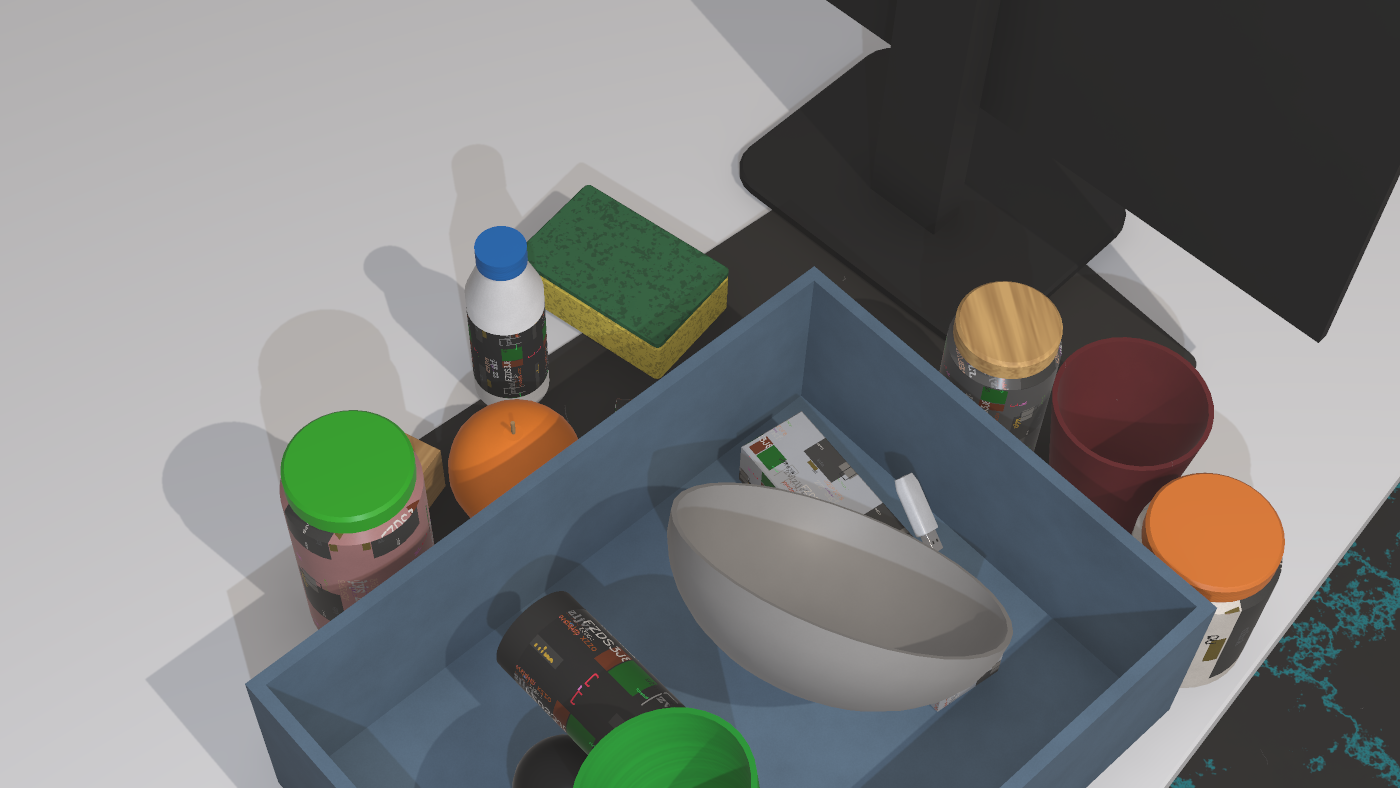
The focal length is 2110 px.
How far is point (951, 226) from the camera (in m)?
1.38
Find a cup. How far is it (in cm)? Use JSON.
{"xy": [1126, 422], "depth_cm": 126.1}
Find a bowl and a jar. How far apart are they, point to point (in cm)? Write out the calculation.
Bowl: at (833, 591), depth ≈ 118.5 cm
Jar: at (352, 507), depth ≈ 108.3 cm
Offset across the image ≈ 25.9 cm
Depth offset = 118.5 - 108.3 = 10.2 cm
Straight-line distance = √(offset across the image² + depth offset²) = √(25.9² + 10.2²) = 27.8 cm
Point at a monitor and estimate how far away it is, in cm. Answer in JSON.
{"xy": [1122, 106], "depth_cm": 120.3}
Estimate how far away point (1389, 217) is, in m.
1.41
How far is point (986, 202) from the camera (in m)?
1.39
